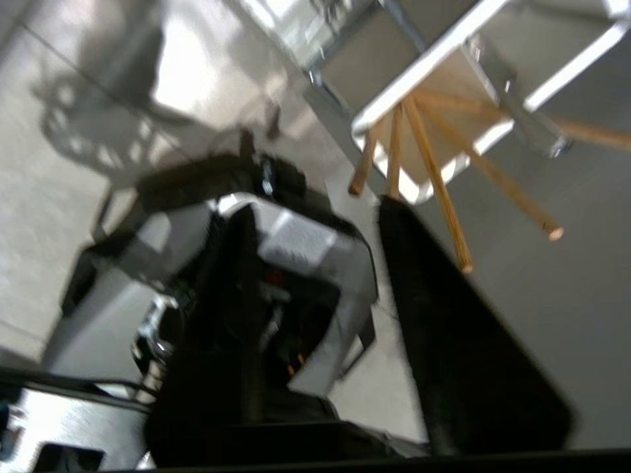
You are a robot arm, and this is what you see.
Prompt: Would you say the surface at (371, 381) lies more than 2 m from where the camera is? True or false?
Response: False

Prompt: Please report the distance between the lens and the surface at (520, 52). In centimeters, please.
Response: About 30.1 cm.

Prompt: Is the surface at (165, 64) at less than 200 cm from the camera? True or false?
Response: True

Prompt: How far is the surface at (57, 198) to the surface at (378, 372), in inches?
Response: Approximately 38.8 in.

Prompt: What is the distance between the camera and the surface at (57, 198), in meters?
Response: Somewhere near 0.847 m.

